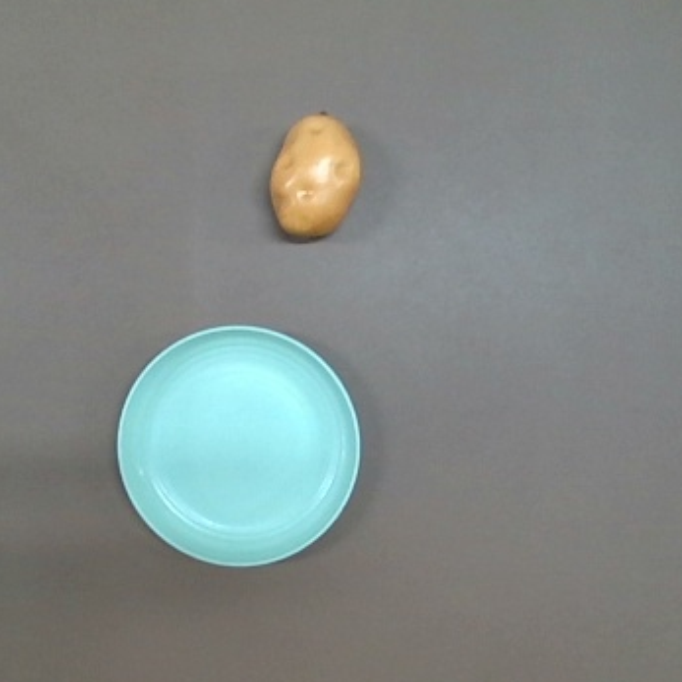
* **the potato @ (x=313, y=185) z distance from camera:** 56.9 cm
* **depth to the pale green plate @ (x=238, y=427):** 63.3 cm
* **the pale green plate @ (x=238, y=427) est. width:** 19.6 cm
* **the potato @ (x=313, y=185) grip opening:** 6.6 cm
